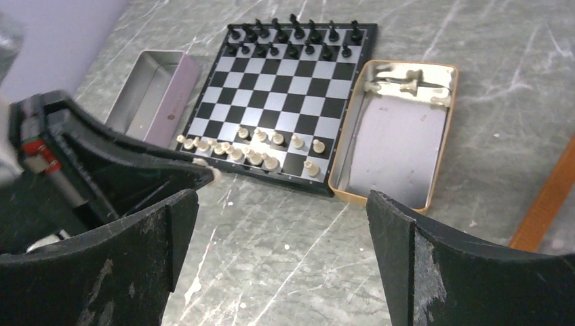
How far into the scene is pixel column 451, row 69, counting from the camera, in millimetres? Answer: About 364 mm.
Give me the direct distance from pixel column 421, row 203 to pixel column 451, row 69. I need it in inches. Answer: Roughly 6.7 in.
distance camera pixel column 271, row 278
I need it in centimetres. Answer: Close to 38.7 cm.
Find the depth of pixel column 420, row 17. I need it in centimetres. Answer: Approximately 45.8 cm.
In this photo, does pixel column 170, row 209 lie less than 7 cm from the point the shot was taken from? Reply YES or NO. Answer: NO
